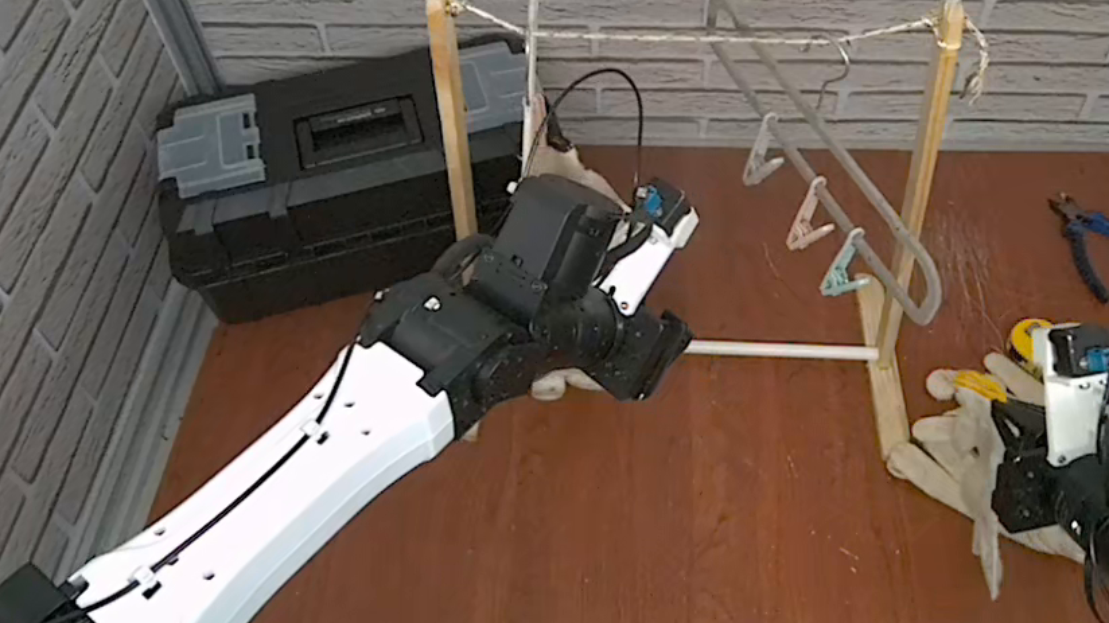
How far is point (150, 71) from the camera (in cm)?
108.2
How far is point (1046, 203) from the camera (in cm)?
117.0
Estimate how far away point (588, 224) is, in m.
0.581
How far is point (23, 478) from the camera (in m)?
0.860
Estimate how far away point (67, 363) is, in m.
0.922
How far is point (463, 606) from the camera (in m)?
0.870
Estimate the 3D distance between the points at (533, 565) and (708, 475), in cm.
18.7
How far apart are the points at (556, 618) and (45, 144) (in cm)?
63.0
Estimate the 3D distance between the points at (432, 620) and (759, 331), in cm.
43.7
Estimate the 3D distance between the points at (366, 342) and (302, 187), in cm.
48.5
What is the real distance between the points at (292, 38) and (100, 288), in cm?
36.0
